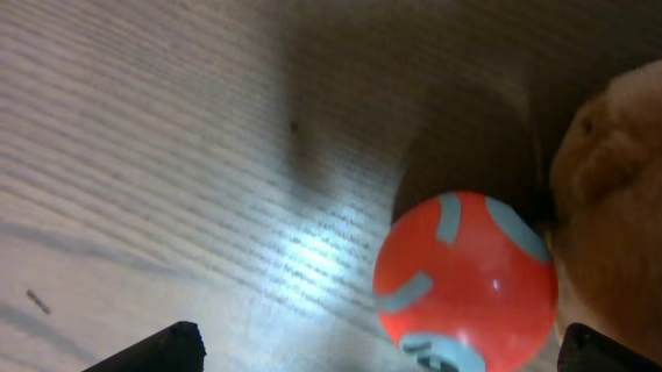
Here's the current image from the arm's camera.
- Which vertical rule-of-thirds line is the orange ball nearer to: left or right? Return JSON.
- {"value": "right"}
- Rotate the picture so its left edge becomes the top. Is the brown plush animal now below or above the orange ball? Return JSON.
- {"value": "below"}
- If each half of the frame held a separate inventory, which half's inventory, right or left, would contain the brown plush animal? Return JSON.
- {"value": "right"}
